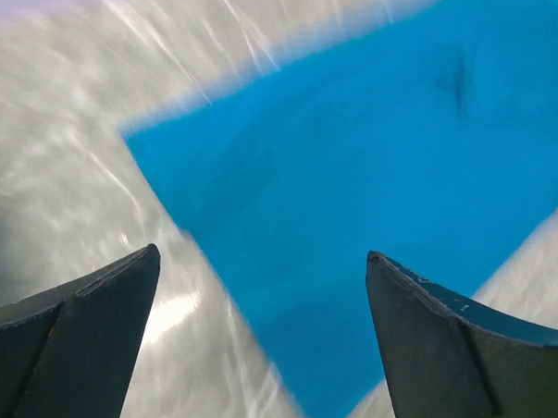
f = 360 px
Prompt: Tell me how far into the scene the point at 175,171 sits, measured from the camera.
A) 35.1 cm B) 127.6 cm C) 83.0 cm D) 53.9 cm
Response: A) 35.1 cm

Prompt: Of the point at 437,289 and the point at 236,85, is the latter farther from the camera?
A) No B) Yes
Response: B) Yes

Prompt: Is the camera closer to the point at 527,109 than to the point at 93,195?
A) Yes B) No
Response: B) No

